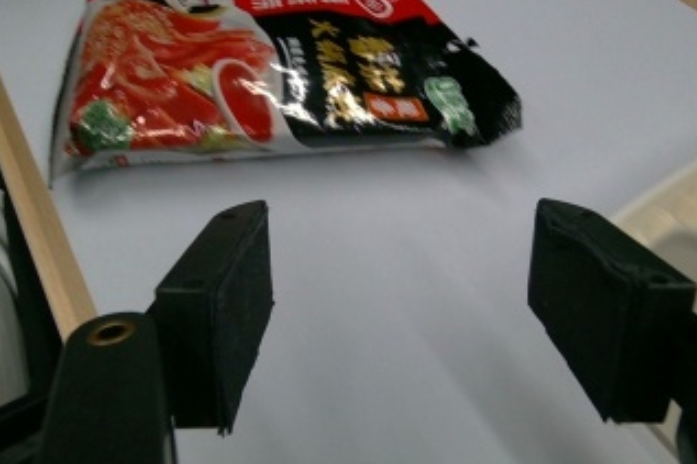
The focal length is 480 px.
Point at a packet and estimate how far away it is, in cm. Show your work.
Pixel: (220, 73)
Endpoints: (66, 77), (472, 47)
Size in the image = √((472 − 66)² + (77 − 47)²) = 407 px
Actual size ≈ 21.6 cm
Distance = focal length × actual size / size in the image = 480 × 21.6 / 407 = 25.5 cm
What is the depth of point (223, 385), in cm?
6.9
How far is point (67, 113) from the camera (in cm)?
21.5
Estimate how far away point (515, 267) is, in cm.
23.0
